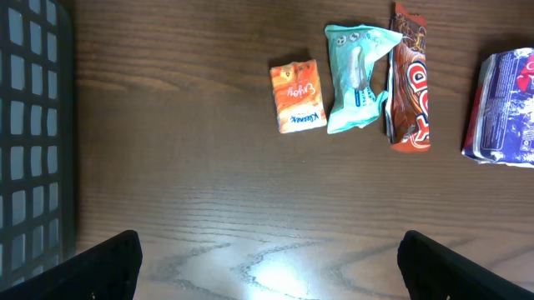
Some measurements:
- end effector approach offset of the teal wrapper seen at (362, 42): 23.5 centimeters
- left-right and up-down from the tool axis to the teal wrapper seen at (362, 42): 9.8 centimeters to the right, 4.9 centimeters up
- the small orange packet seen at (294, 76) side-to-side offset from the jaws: 2.7 centimeters to the right
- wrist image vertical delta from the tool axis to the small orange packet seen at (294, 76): 1.5 centimeters up
